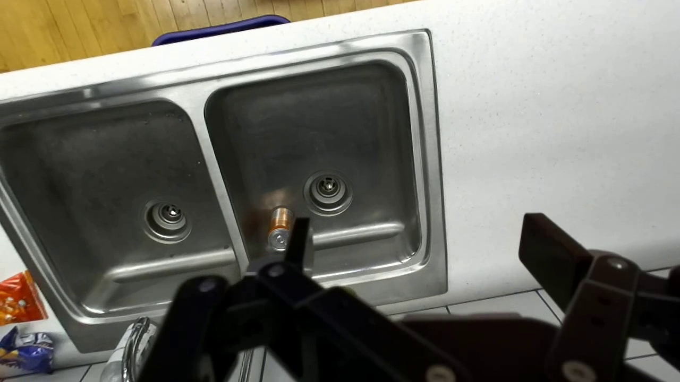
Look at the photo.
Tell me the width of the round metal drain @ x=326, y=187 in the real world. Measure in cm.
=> That'd be about 10.1 centimeters.
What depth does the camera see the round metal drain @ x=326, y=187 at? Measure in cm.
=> Somewhere near 87.8 centimeters.
